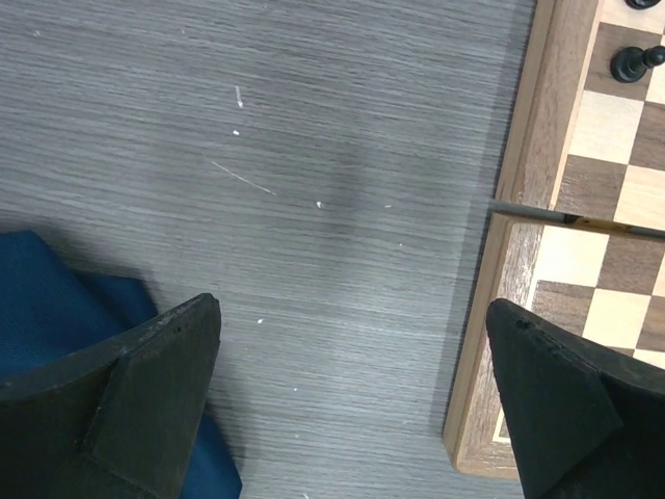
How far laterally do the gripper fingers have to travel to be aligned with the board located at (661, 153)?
The side-to-side move that centers the gripper on the board located at (661, 153) is 14.8 cm right.

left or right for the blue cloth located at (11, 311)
The blue cloth located at (11, 311) lies to the gripper's left.

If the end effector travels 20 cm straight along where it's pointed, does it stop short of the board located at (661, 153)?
nope

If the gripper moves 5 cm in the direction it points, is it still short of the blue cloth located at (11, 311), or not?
nope

